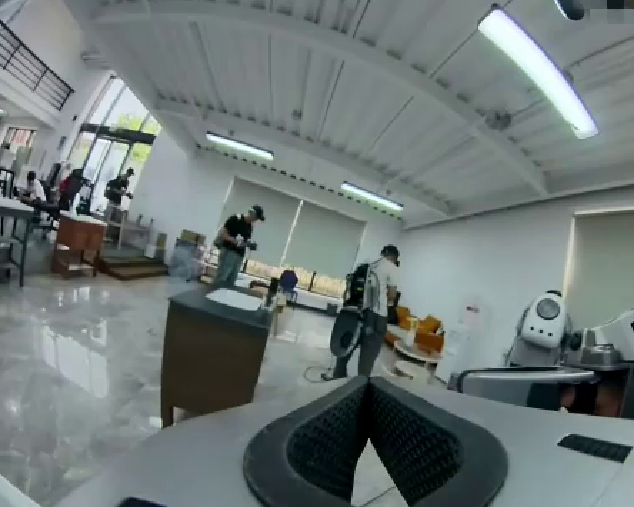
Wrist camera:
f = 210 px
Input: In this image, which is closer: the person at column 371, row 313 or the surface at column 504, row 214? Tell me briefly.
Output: The person at column 371, row 313 is closer to the camera.
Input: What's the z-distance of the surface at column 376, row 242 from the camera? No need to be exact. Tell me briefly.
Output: About 543 cm from the camera.
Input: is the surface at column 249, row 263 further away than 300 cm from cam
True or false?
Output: True.
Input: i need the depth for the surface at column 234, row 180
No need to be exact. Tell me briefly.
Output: Estimated at 518 cm.
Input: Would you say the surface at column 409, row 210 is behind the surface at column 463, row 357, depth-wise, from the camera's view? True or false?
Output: True.
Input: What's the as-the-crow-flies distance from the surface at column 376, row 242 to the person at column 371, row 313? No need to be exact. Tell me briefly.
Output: roughly 385 cm
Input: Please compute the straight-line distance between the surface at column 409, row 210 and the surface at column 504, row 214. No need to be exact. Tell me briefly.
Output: About 238 cm apart.
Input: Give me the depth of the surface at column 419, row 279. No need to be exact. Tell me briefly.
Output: Looks like 414 cm.
